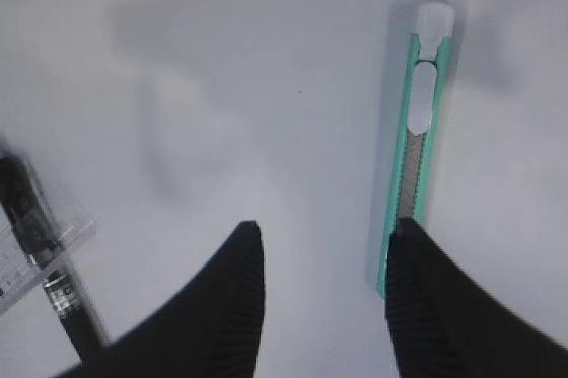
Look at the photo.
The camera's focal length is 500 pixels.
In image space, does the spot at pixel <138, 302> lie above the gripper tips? No.
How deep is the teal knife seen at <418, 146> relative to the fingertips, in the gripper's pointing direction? Something like 76 millimeters.
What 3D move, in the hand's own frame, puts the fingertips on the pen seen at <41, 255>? Move the gripper 136 millimeters to the left, 84 millimeters down and 102 millimeters forward.
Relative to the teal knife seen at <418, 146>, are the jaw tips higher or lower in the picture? In the picture, the jaw tips appear lower than the teal knife seen at <418, 146>.
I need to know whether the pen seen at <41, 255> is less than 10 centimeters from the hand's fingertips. no
